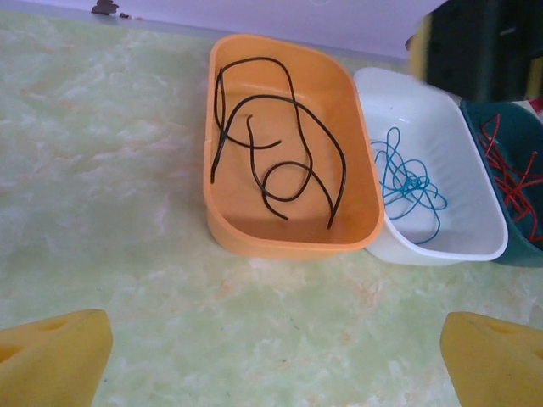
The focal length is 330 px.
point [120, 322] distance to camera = 25.6 cm
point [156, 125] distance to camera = 34.8 cm
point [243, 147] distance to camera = 36.6 cm
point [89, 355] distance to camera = 8.5 cm
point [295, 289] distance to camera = 31.5 cm
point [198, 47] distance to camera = 42.1 cm
